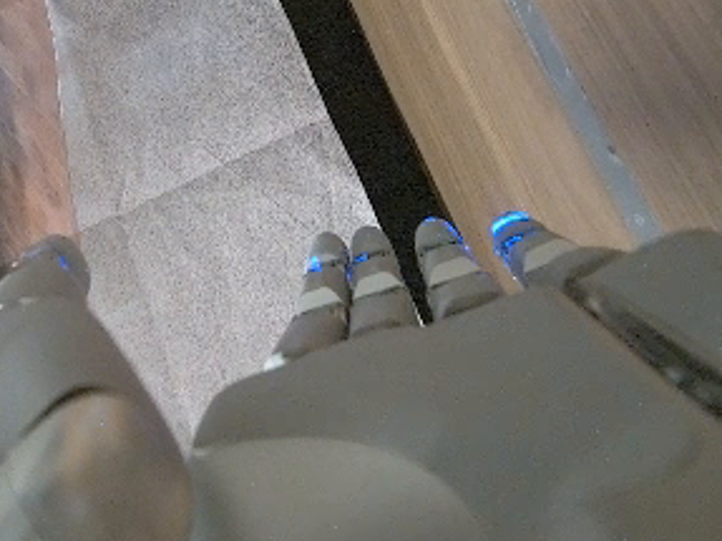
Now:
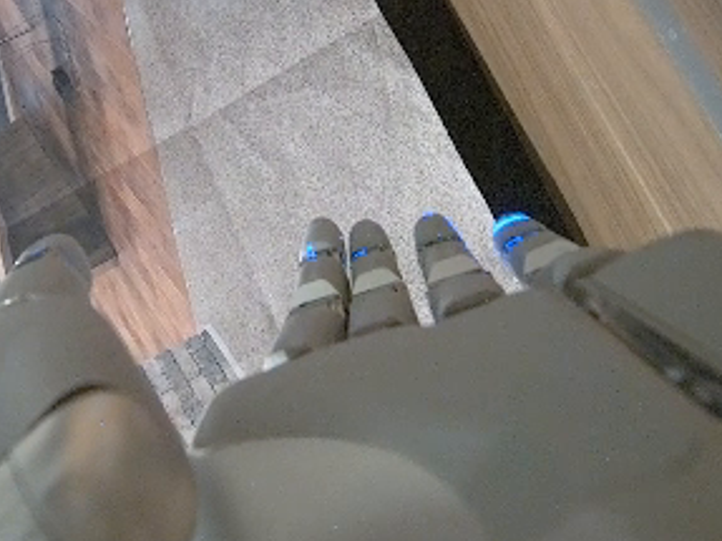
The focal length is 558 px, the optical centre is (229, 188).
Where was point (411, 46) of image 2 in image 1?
[358, 156]
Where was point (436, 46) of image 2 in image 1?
[384, 156]
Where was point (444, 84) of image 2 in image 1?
[390, 196]
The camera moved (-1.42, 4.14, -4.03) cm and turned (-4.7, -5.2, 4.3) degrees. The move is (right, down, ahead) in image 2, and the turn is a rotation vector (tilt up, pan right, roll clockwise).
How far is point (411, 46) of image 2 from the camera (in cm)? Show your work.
Same point in image 1: (358, 156)
Lens distortion: small, but non-square pixels can throw off triangulation
Depth by eye: about 49.8 cm
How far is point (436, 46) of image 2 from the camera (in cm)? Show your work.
Same point in image 1: (384, 156)
Lens distortion: small, but non-square pixels can throw off triangulation
Depth by eye: about 49.6 cm
